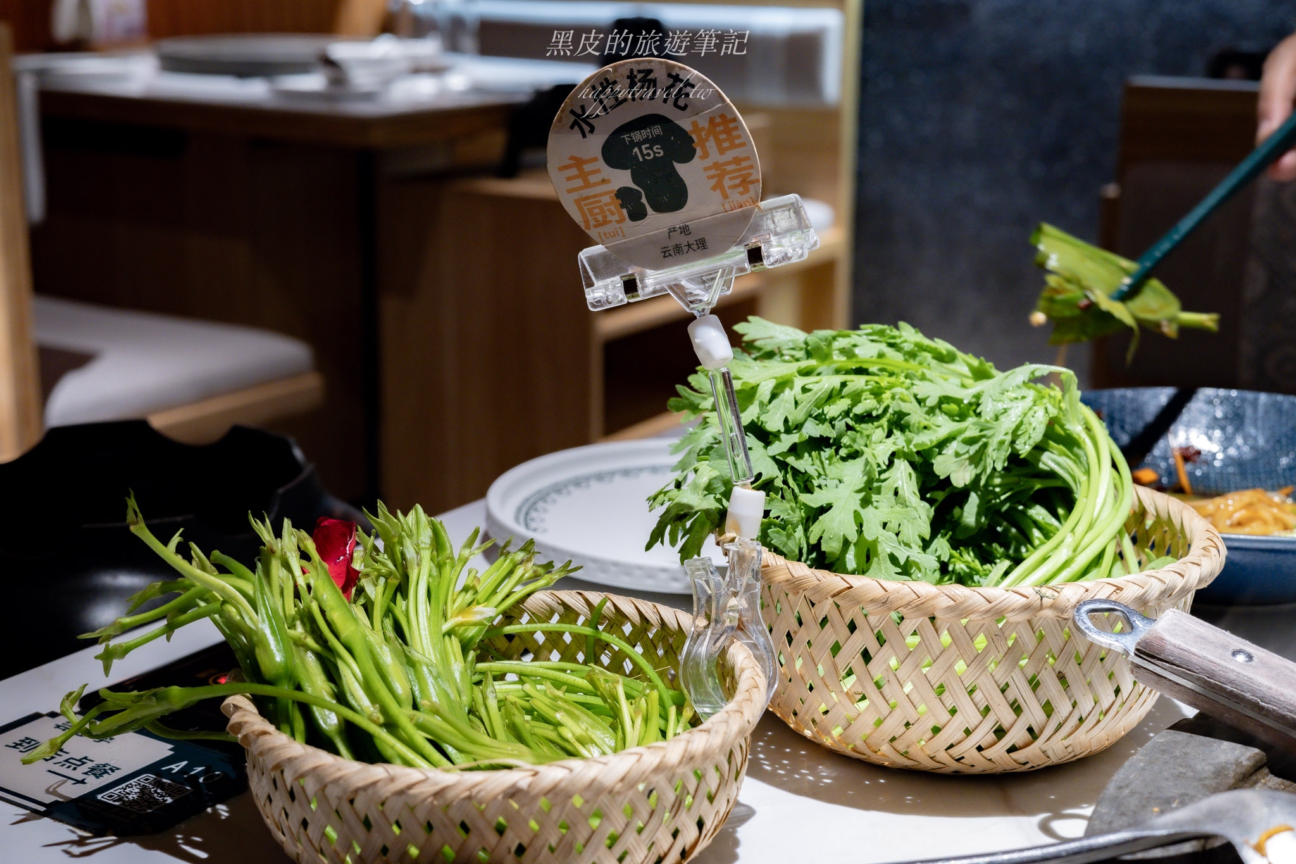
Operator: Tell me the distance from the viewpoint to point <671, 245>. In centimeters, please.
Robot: 70.2 cm
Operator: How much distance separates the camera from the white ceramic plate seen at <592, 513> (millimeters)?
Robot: 967 mm
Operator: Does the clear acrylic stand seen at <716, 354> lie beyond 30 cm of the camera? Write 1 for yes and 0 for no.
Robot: 1
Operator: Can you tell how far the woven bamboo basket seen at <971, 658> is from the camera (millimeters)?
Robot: 686 mm
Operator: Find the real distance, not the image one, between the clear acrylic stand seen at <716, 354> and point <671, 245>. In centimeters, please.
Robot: 4.4 cm
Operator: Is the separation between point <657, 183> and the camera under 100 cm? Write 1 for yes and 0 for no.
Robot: 1
